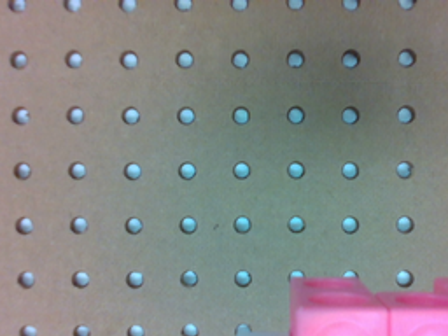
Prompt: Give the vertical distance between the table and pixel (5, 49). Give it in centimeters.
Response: 0

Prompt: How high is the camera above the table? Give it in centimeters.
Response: 25

